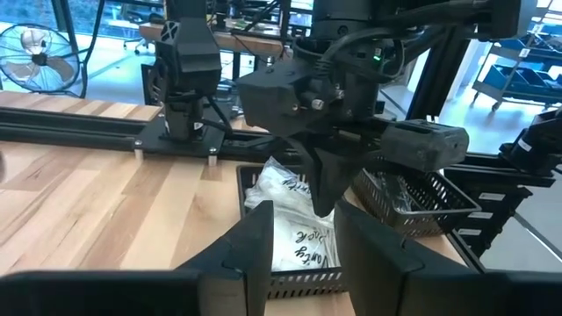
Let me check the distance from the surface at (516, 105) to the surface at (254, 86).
about 486.9 cm
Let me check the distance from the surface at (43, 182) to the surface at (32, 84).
about 292.2 cm
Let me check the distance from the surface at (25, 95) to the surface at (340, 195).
about 65.1 cm
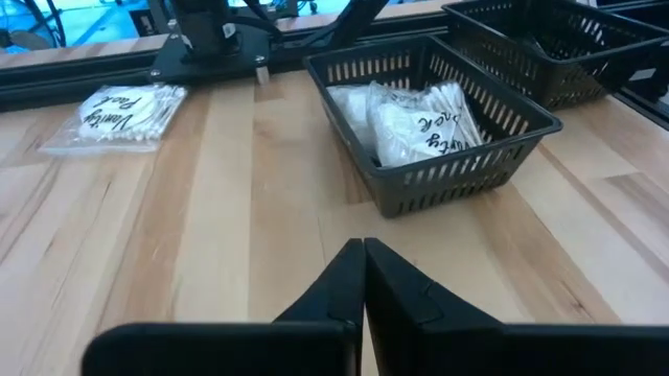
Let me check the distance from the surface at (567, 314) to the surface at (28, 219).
about 34.2 cm
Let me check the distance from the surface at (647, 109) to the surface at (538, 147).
about 11.4 cm
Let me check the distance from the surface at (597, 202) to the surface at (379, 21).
about 31.4 cm
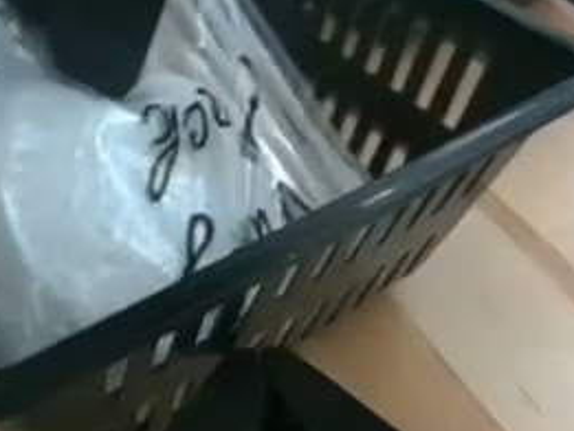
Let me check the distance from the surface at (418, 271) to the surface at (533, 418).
about 3.9 cm
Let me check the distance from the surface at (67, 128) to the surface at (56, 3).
about 1.8 cm
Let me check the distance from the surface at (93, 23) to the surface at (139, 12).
about 0.8 cm
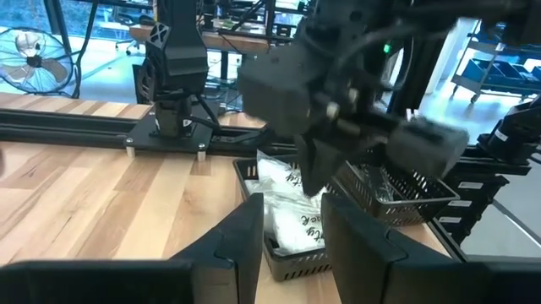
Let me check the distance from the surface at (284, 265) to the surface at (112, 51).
about 453.1 cm
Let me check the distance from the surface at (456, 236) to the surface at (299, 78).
about 58.2 cm
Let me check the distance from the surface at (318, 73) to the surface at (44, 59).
about 321.2 cm
